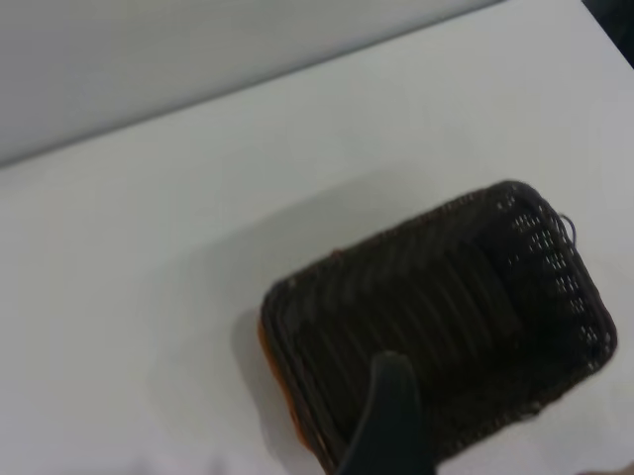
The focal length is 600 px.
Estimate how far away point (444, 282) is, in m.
0.648
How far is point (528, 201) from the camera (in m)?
0.592
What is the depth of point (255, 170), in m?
0.709
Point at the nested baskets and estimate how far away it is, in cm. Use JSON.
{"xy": [446, 317], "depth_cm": 63.6}
